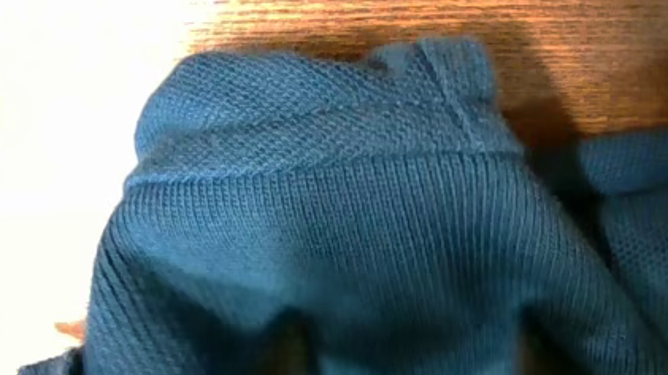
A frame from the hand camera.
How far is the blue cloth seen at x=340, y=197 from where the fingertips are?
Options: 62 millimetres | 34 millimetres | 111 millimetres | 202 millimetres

34 millimetres

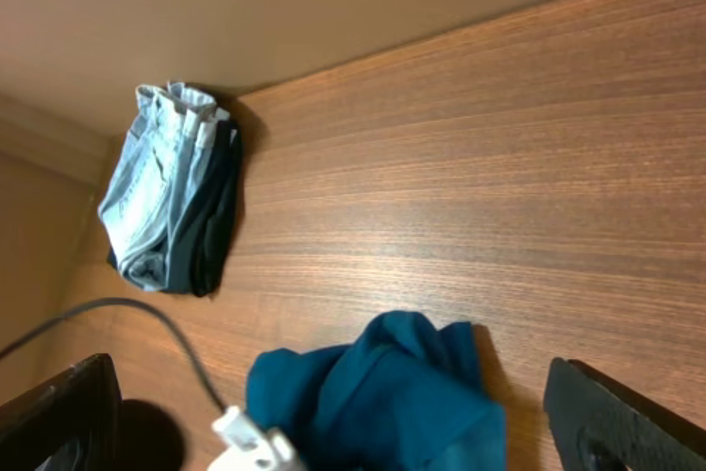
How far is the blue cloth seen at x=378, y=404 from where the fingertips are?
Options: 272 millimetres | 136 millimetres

272 millimetres

